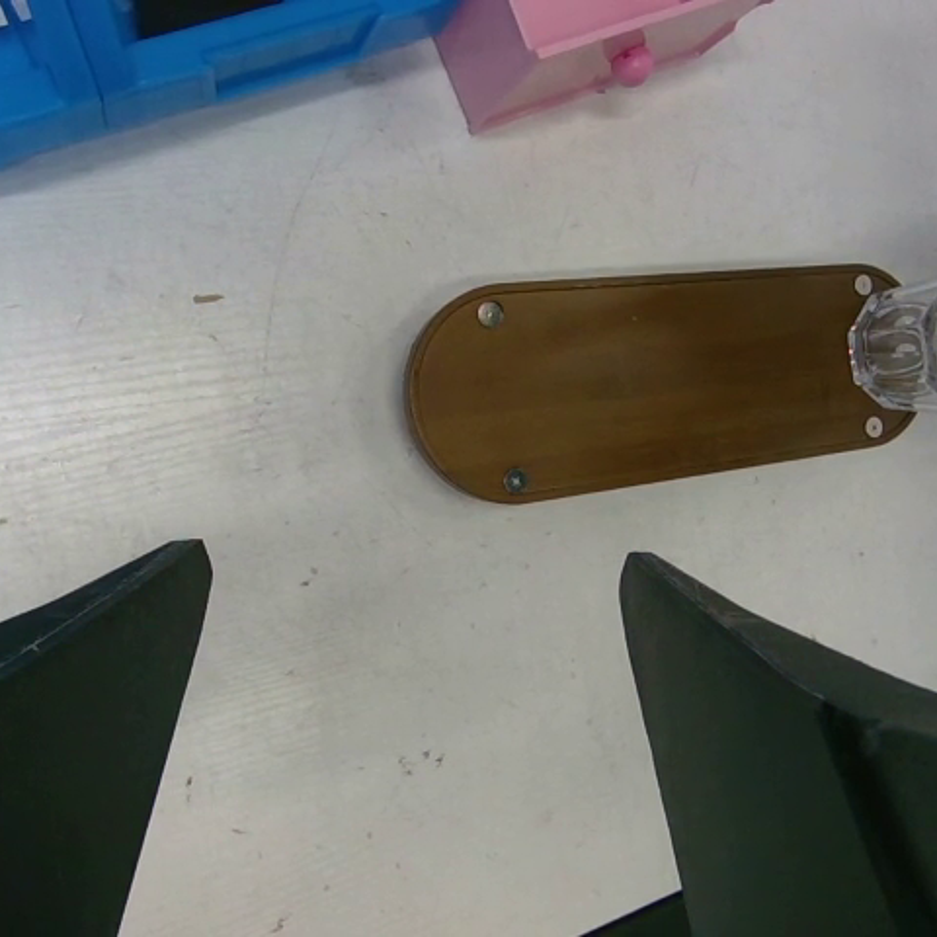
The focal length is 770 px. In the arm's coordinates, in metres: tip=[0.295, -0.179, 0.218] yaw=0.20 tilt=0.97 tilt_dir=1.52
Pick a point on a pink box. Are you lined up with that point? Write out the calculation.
Pink box: at (522, 57)
Going straight down, the gripper lands at: (275, 533)
Error right in the image ≈ 0.085 m
Error up in the image ≈ 0.195 m
Image right, in the arm's axes = (cos(yaw), sin(yaw)) = (cos(0.20), sin(0.20)) = (0.980, 0.199)
Image up, in the arm's axes = (-sin(yaw), cos(yaw)) = (-0.199, 0.980)
Move = error right * image right + error up * image up = 0.085 * (0.980, 0.199) + 0.195 * (-0.199, 0.980) = (0.044, 0.208) m
Goal = tip + move = (0.295, -0.179) + (0.044, 0.208) = (0.339, 0.029) m
Distance to move = sqrt(0.044^2 + 0.208^2) = 0.213 m
Lined up (within 0.02 m)? 0.213 >= 0.02, so no
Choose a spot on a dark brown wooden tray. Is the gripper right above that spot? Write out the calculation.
Dark brown wooden tray: at (561, 389)
Going straight down, the gripper lands at: (275, 533)
Error right in the image ≈ 0.125 m
Error up in the image ≈ 0.068 m
Image right, in the arm's axes = (cos(yaw), sin(yaw)) = (cos(0.20), sin(0.20)) = (0.980, 0.199)
Image up, in the arm's axes = (-sin(yaw), cos(yaw)) = (-0.199, 0.980)
Move = error right * image right + error up * image up = 0.125 * (0.980, 0.199) + 0.068 * (-0.199, 0.980) = (0.109, 0.092) m
Goal = tip + move = (0.295, -0.179) + (0.109, 0.092) = (0.404, -0.087) m
Distance to move = sqrt(0.109^2 + 0.092^2) = 0.143 m
Lined up (within 0.02 m)? 0.143 >= 0.02, so no
